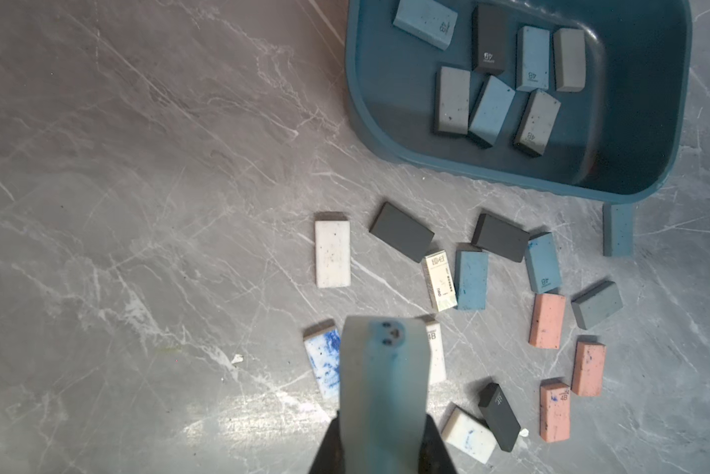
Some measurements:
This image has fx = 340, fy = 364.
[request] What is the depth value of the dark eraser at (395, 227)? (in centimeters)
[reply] 25 cm
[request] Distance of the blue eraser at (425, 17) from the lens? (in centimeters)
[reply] 24 cm
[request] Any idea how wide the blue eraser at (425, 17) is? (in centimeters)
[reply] 3 cm
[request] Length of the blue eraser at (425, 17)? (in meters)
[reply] 0.04 m
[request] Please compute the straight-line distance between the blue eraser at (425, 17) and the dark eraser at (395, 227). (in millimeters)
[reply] 144 mm
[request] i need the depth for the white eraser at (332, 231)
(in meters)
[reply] 0.24 m
